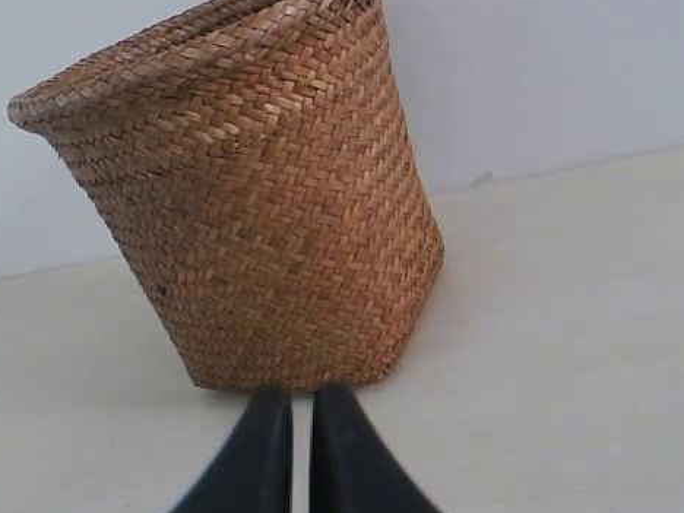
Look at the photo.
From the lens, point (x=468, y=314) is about 19.0 in away.
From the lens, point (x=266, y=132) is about 14.9 in away.
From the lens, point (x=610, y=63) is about 21.6 in away.
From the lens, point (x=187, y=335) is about 18.6 in away.
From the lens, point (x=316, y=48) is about 14.9 in away.
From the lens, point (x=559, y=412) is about 14.8 in away.
